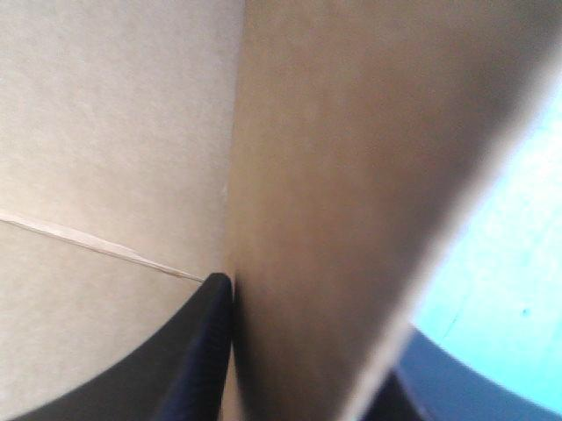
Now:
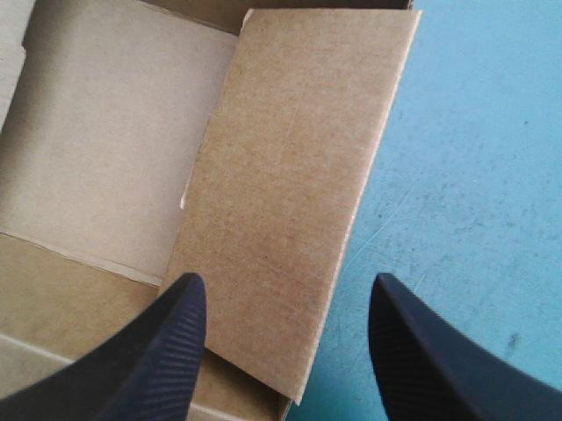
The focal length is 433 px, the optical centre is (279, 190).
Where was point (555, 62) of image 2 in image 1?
out of view
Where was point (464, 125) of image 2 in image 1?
out of view
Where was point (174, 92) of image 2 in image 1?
out of view
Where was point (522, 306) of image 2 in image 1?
out of view
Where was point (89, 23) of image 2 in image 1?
out of view
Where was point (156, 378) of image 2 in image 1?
on the gripper
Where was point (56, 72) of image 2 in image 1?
out of view
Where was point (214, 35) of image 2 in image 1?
out of view
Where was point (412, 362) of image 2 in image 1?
on the gripper
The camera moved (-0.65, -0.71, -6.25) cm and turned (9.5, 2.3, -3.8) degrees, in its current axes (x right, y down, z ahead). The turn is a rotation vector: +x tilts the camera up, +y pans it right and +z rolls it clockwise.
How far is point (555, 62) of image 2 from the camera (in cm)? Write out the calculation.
Match in image 1: out of view, so can't triangulate
Depth ≈ 29.6 cm
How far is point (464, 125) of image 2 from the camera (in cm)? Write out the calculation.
Match in image 1: out of view, so can't triangulate
Depth ≈ 29.5 cm
